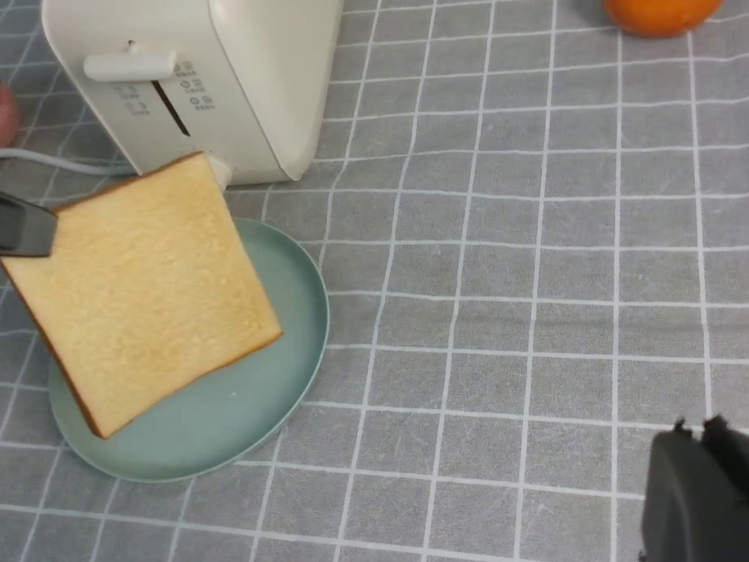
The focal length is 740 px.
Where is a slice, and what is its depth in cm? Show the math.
Pixel: (146, 296)
Edges: (47, 342), (239, 239)
Size in pixels = sqrt((239 - 47)**2 + (342 - 239)**2) = 218 px
Physical size ~ 11.6 cm
Distance from the camera = focal length * physical size / size in pixels = 740 * 11.6 / 218 = 39.4 cm
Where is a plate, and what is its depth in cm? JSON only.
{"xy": [211, 422], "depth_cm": 46.8}
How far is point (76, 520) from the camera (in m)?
0.46
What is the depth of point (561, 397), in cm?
43.4
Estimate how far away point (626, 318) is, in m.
0.45
